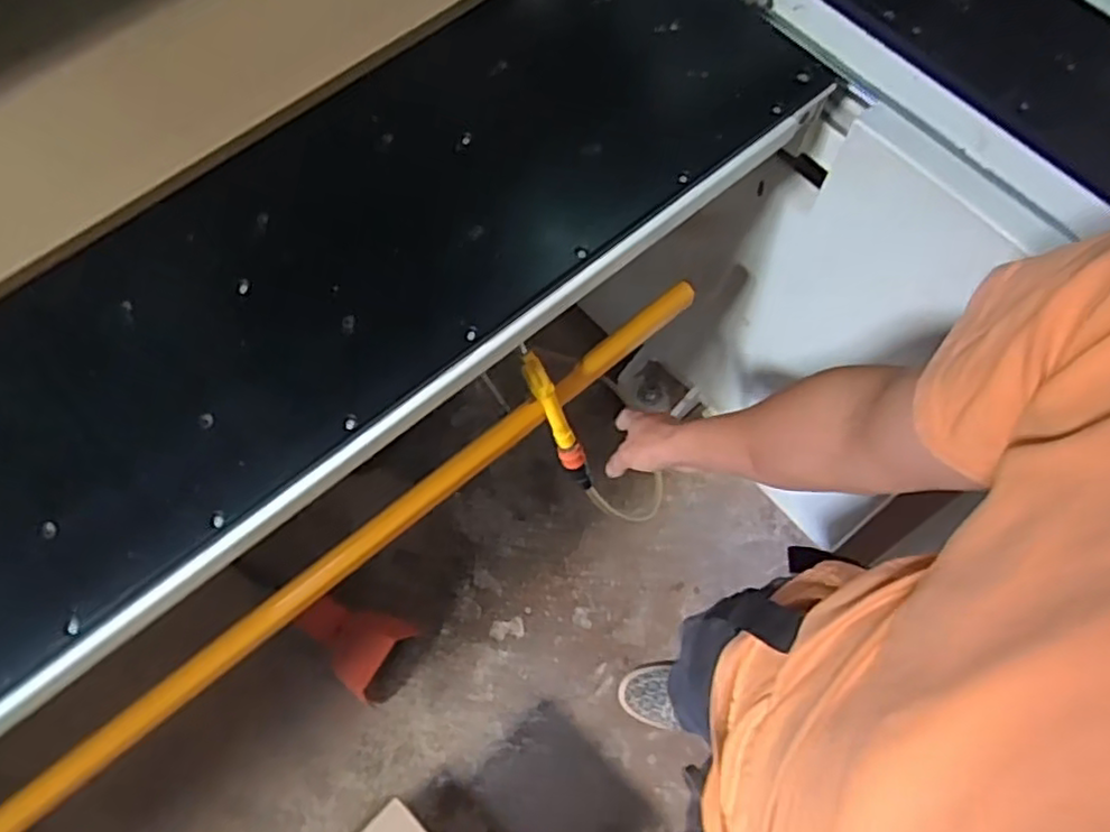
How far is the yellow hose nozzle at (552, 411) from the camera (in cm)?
84.6
